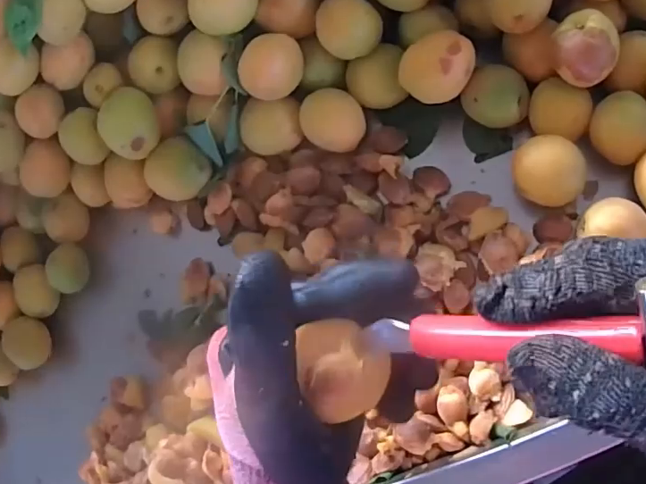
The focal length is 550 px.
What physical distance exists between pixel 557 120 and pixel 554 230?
73mm

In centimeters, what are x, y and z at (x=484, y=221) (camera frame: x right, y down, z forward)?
(10.5, -1.3, 34.7)

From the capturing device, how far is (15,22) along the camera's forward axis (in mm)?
348

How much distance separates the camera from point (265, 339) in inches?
8.45

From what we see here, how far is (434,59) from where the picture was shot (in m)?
0.325

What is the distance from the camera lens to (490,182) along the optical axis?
365mm

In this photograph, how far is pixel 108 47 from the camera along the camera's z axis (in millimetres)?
402

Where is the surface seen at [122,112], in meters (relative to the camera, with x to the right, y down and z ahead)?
(-0.154, -0.092, 0.388)

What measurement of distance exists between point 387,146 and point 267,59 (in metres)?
0.105

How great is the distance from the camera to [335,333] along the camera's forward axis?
23.7 cm

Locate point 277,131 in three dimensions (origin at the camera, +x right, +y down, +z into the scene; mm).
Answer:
(-33, -78, 390)

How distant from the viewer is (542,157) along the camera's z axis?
31.1cm

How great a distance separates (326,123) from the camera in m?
0.375

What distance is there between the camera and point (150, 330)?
0.429m
